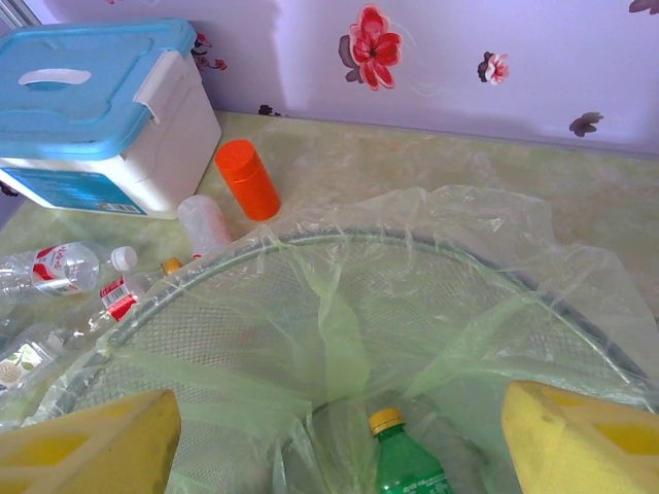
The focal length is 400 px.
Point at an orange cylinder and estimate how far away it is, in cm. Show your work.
Pixel: (241, 167)
Opposite edges: (231, 189), (266, 171)
Size in pixels = sqrt((266 - 231)**2 + (189 - 171)**2) = 39 px
Actual size ~ 4.9 cm
Distance from the camera = focal length * actual size / size in pixels = 400 * 4.9 / 39 = 50.3 cm
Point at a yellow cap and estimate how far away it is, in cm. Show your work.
Pixel: (389, 417)
Opposite edges: (369, 425), (400, 413)
Size in pixels = sqrt((400 - 369)**2 + (425 - 413)**2) = 33 px
Actual size ~ 3.1 cm
Distance from the camera = focal length * actual size / size in pixels = 400 * 3.1 / 33 = 37.6 cm
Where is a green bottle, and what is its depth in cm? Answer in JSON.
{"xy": [408, 470], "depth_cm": 33.7}
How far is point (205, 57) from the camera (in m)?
0.632
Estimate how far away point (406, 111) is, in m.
0.598
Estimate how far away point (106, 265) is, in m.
0.532
